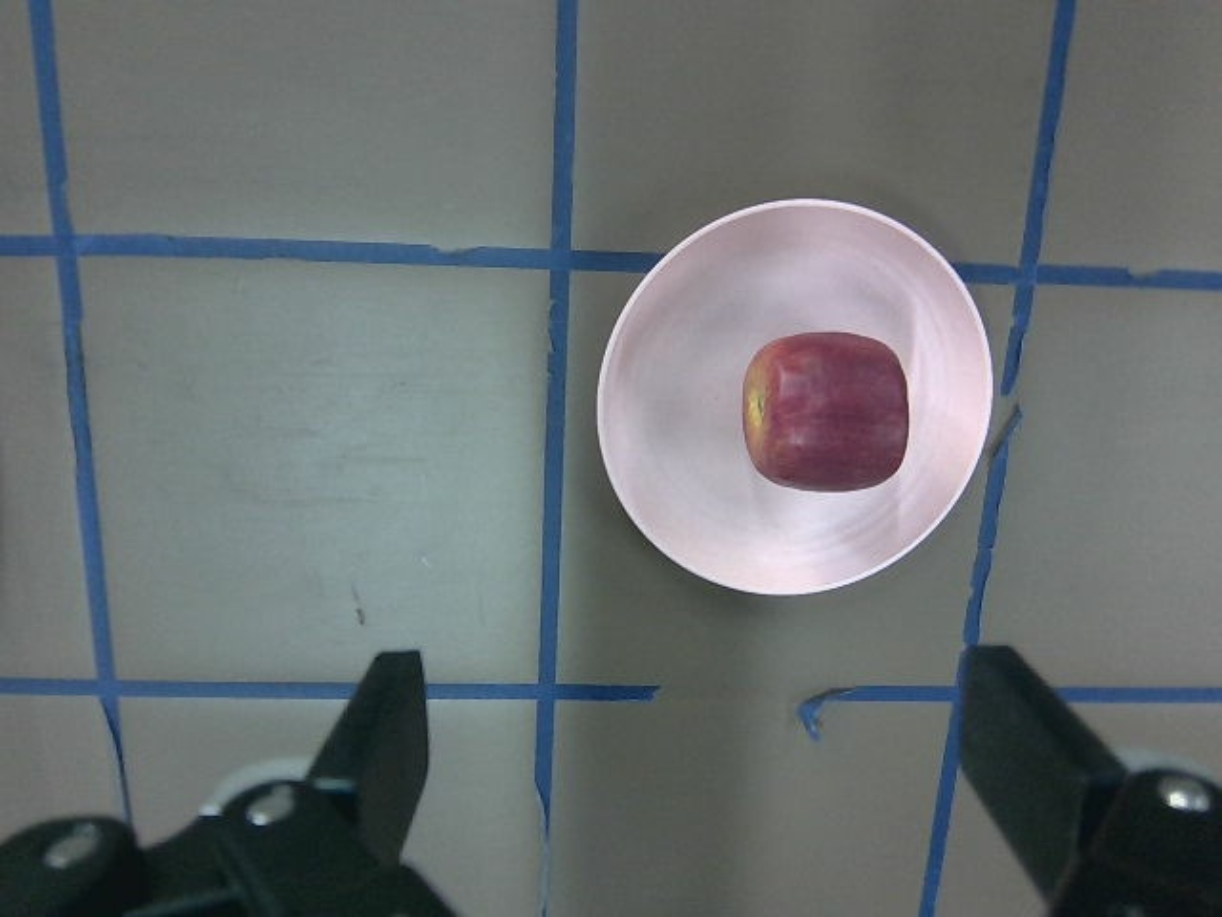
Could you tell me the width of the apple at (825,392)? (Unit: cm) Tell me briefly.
The apple at (825,392) is approximately 7.5 cm in width.

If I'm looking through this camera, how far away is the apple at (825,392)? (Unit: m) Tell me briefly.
The distance from the camera to the apple at (825,392) is 0.387 m.

